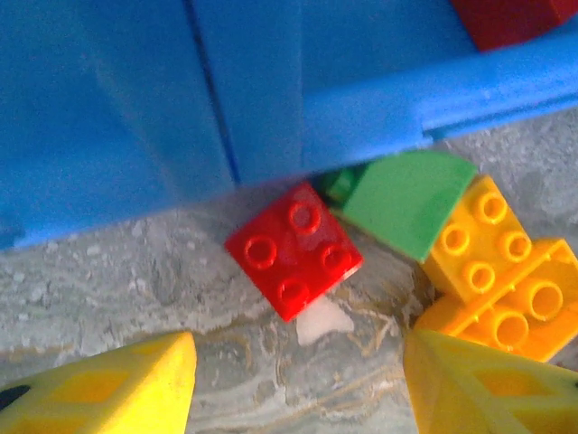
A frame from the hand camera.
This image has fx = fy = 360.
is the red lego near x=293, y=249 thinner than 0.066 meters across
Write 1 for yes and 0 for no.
1
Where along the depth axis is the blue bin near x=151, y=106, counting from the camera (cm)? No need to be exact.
4 centimeters
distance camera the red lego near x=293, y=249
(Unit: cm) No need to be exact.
10 centimeters
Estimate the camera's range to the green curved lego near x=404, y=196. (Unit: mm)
99 millimeters
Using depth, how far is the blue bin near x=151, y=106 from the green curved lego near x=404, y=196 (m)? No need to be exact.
0.07 meters
